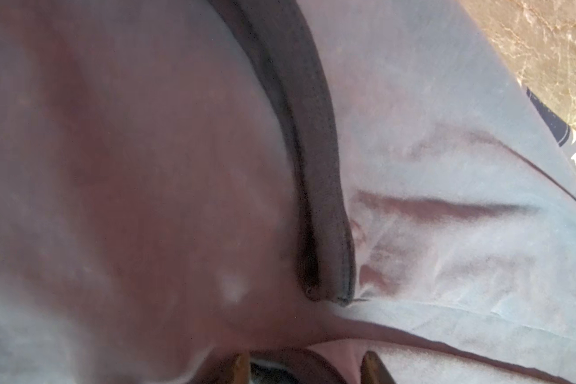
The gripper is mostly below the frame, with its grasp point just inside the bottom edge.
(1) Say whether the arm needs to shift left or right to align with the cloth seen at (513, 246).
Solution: right
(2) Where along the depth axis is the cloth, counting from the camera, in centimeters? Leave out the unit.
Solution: 16.4
